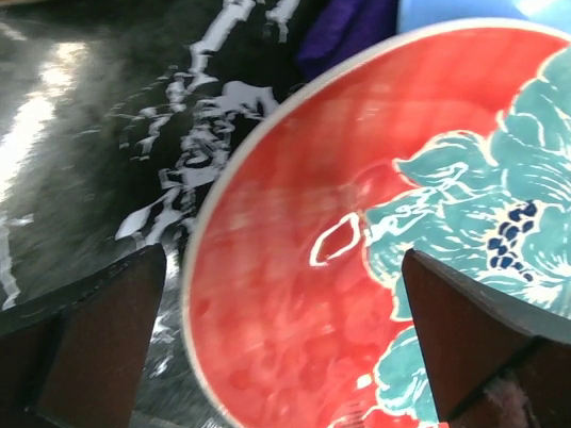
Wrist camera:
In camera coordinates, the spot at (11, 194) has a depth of 15.2 cm.
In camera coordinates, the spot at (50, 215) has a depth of 15.9 cm.
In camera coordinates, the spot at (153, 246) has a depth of 14.2 cm.
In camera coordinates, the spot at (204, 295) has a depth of 15.6 cm.
